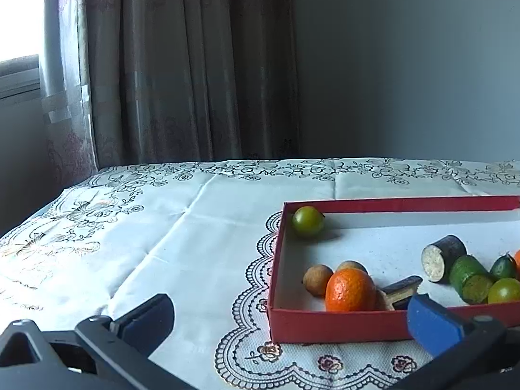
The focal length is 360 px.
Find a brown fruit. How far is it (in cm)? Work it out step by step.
Pixel: (316, 278)
Endpoints: (310, 294), (322, 264)
Span in the image = sqrt((322 - 310)^2 + (294 - 264)^2) = 32 px
Real span ≈ 2.7 cm
Depth = focal length * real span / span in the image = 360 * 2.7 / 32 = 30.4 cm
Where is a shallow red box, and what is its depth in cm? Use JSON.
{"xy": [385, 233], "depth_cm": 39.0}
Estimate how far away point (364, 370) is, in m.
0.222
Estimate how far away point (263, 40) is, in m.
1.133
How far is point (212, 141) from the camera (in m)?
0.997
